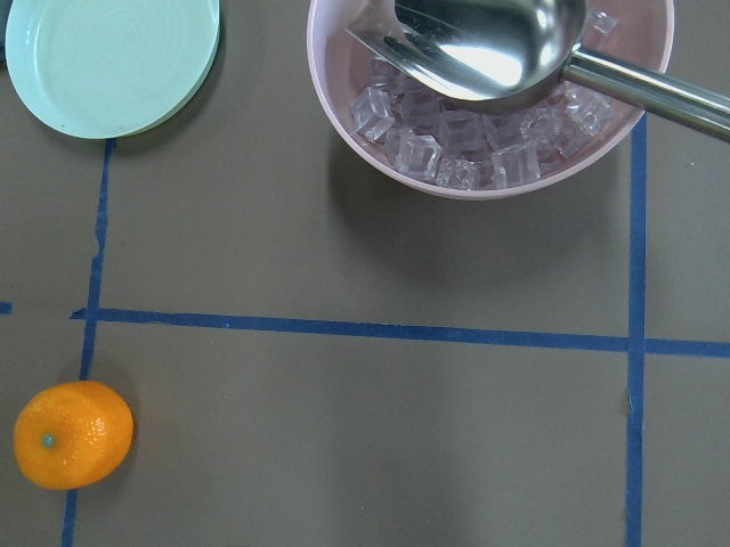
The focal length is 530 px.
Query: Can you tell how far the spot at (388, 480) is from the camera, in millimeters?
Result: 372 millimeters.
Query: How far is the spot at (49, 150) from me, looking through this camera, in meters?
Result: 0.437 meters.
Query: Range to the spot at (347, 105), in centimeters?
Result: 34.1 centimeters.
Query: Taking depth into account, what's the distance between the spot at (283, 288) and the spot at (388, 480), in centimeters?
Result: 15.8 centimeters.
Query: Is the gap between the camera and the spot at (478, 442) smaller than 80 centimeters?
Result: Yes.
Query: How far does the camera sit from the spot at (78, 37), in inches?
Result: 17.4 inches.
